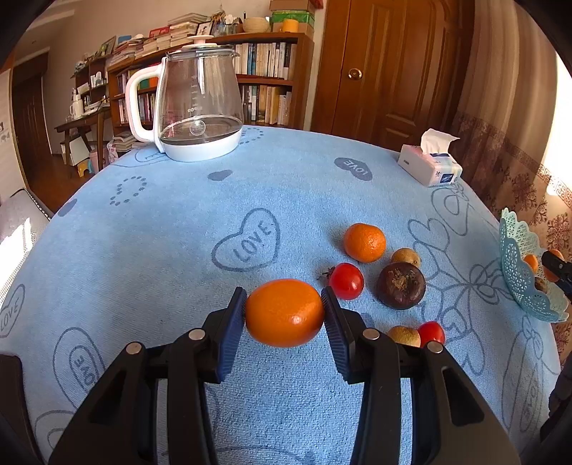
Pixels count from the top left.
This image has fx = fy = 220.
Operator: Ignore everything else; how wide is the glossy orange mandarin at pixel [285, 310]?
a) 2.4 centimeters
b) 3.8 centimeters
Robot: b
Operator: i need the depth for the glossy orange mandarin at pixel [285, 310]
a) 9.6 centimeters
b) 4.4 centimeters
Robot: a
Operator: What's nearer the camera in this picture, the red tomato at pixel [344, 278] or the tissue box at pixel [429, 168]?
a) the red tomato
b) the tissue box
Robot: a
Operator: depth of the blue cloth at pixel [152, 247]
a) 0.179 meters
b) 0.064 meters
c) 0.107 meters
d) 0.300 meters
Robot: a
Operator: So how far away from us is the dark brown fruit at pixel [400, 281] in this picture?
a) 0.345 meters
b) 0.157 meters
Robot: b
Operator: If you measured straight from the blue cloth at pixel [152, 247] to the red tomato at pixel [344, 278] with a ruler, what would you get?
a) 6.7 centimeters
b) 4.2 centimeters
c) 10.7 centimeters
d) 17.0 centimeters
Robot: d
